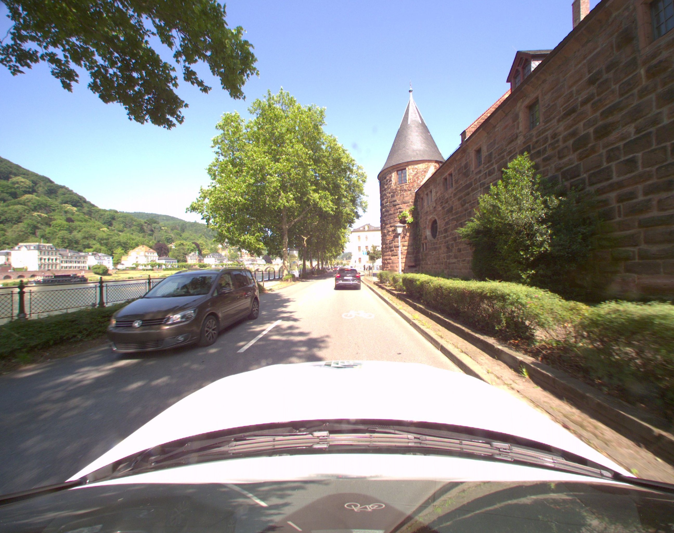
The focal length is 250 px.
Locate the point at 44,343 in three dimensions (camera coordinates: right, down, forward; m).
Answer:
(-5.98, 1.55, 5.08)

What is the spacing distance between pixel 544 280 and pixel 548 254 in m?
0.99

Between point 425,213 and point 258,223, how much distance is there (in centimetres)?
1710

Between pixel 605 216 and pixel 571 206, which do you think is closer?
pixel 605 216

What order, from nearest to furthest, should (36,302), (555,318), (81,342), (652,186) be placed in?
(555,318) → (81,342) → (652,186) → (36,302)

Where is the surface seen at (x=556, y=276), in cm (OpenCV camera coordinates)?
(712, 38, 837)

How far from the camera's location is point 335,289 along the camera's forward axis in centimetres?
1697

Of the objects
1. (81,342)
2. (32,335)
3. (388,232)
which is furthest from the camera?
(388,232)

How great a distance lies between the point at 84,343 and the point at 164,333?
2578mm

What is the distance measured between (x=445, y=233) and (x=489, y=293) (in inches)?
637

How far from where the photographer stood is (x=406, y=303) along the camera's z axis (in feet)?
30.4

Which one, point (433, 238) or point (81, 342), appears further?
point (433, 238)

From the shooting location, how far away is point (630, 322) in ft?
6.84

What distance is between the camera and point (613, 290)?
744cm

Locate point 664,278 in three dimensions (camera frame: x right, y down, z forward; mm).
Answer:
(8005, 326, 6250)

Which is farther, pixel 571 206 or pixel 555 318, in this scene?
pixel 571 206

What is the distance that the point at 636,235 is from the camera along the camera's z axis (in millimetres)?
6807

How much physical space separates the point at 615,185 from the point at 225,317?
11228 mm

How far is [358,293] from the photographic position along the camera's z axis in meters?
14.7

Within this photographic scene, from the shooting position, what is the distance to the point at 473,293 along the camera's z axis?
4757 millimetres

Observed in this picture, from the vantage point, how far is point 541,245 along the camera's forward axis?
809cm

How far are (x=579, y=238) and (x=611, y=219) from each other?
34.0 inches

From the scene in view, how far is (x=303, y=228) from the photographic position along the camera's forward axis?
41.7 meters
